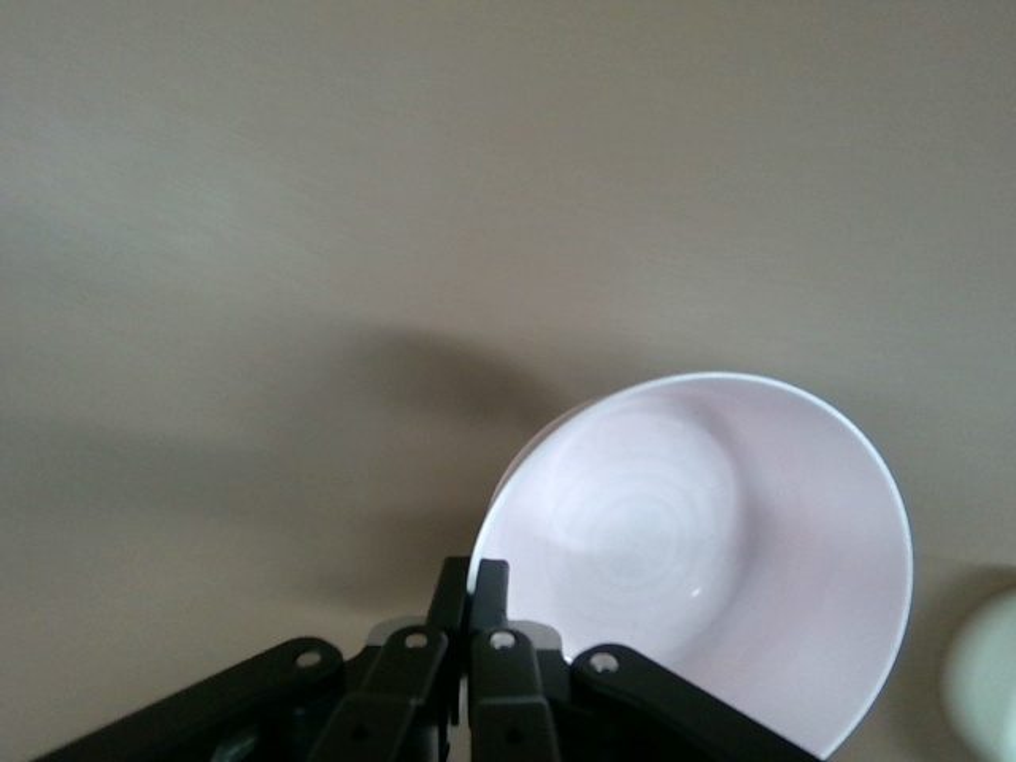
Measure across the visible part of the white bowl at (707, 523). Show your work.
Actual size: about 10.7 cm
Edges: (518, 457), (907, 612)
Size in pixels = sqrt((907 - 518)^2 + (612 - 457)^2) = 419 px
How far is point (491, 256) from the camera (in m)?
0.248
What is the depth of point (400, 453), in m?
0.251
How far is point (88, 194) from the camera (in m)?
0.220
